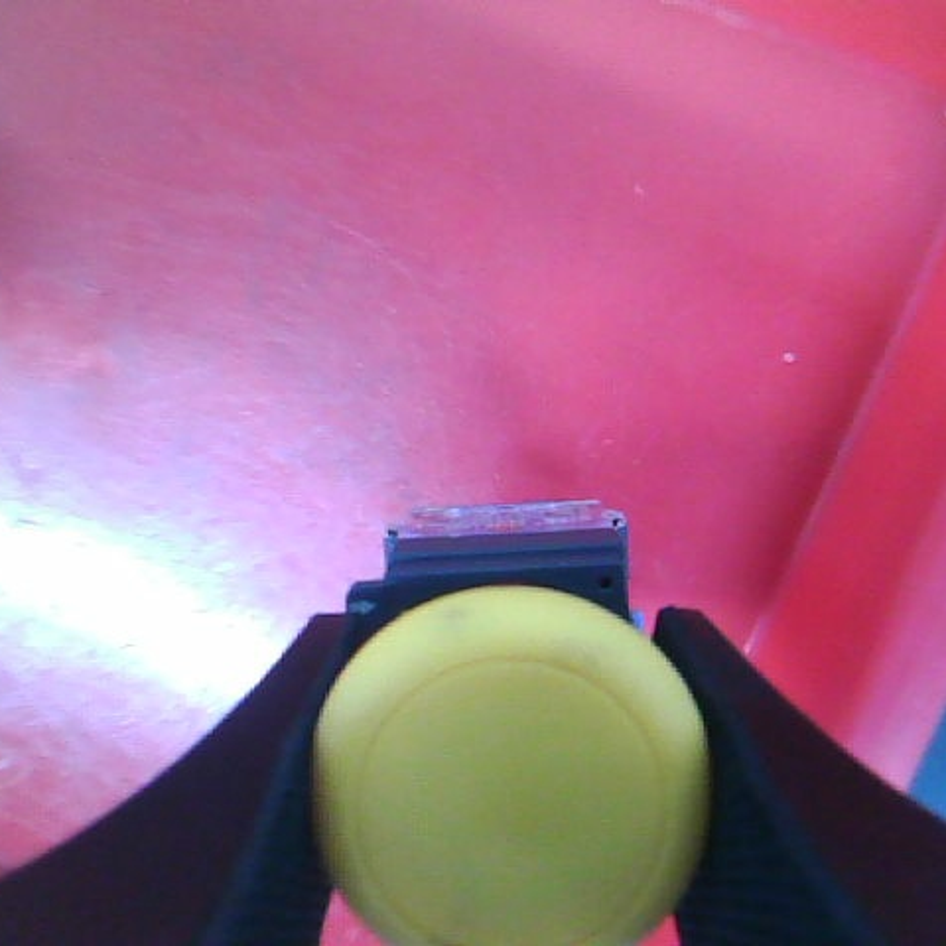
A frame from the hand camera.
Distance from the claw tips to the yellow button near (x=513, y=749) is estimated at 29mm.
